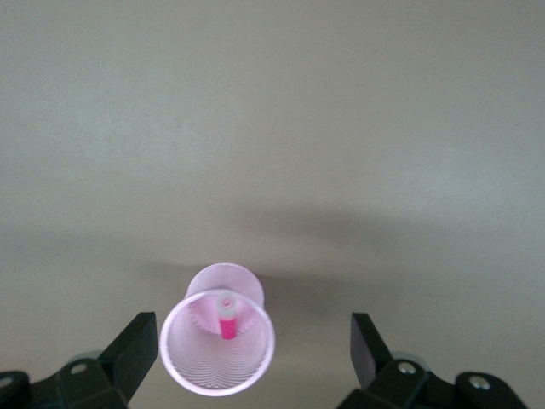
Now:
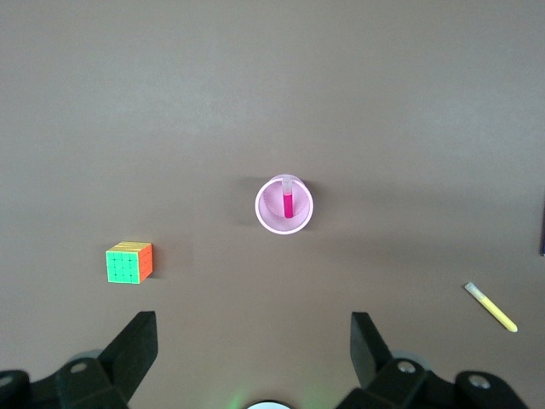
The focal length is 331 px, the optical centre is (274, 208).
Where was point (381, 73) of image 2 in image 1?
[395, 113]
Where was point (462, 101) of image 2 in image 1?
[509, 169]
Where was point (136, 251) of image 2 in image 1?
out of view
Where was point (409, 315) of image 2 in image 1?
out of view
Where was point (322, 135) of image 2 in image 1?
[294, 201]
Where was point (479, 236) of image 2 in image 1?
[522, 373]
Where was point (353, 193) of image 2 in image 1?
[339, 300]
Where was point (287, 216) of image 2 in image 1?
[227, 337]
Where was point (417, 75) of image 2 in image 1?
[448, 122]
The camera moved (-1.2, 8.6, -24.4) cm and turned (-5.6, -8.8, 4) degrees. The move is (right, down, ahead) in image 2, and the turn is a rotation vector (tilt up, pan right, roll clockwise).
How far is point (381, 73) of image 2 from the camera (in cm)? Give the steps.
Match in image 1: (395, 113)
Lens distortion: small
With the camera's turn undone = (395, 113) rotated by (5.6, 8.8, -4) degrees = (453, 57)
Disparity in x = 453 - 381 = 72 px
Pixels from centre = 453 - 274 = 179 px
Depth = (focal length × move right - pixels from centre × move ahead) / disparity = (331 × (-1.2) - 179 × (-24.4)) / 72 = (-397.2 - (-4367.6)) / 72 = 3970.4 / 72 = 55.1 cm
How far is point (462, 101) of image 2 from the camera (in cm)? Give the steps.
Match in image 1: (509, 169)
Lens distortion: small
With the camera's turn undone = (509, 169) rotated by (5.6, 8.8, -4) degrees = (597, 107)
Disparity in x = 597 - 462 = 135 px
Pixels from centre = 597 - 274 = 323 px
Depth = (focal length × move right - pixels from centre × move ahead) / disparity = (331 × (-1.2) - 323 × (-24.4)) / 135 = (-397.2 - (-7881.2)) / 135 = 7484 / 135 = 55.4 cm
